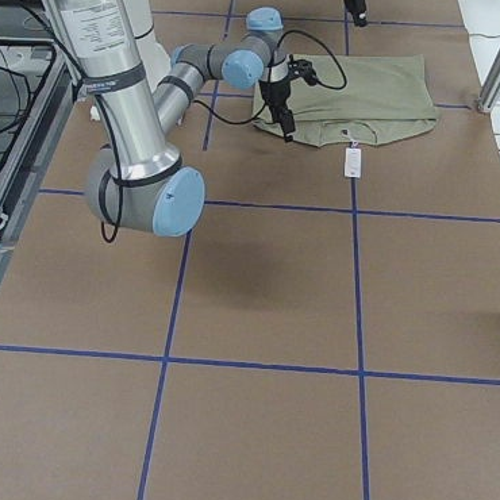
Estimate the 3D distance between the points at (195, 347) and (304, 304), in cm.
25.2
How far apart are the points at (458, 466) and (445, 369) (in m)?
0.179
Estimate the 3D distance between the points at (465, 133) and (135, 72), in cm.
101.5
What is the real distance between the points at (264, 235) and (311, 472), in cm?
51.6
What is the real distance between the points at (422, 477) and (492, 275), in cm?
47.7
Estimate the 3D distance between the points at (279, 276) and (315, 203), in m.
0.230
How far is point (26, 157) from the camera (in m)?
2.370
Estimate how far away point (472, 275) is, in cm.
113.1
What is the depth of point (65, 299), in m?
1.097
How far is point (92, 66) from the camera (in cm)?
68.9
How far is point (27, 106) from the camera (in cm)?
242.9
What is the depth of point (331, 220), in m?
1.221
